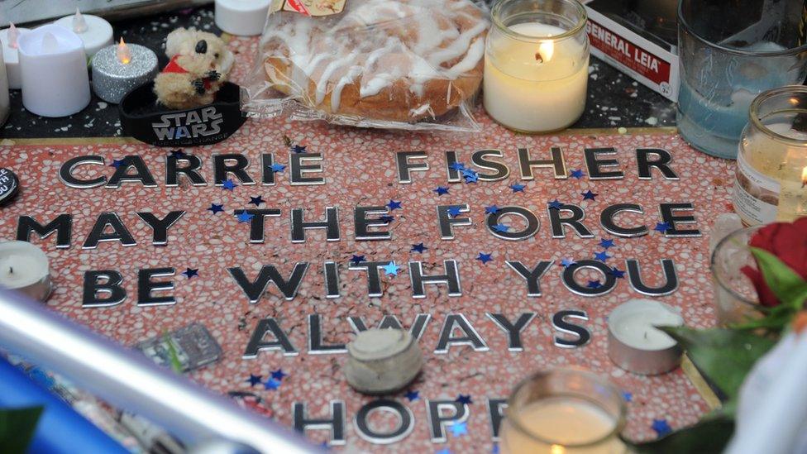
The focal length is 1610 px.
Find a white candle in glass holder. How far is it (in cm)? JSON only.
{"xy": [535, 78], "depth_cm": 95.8}
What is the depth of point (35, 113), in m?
0.997
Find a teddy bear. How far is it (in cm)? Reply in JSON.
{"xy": [193, 69], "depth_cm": 96.9}
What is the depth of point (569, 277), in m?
0.881
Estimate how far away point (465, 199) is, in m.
0.934
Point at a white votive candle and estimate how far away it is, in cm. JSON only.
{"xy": [54, 72], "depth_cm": 98.0}
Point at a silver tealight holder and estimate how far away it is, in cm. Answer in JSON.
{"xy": [643, 337], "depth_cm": 83.3}
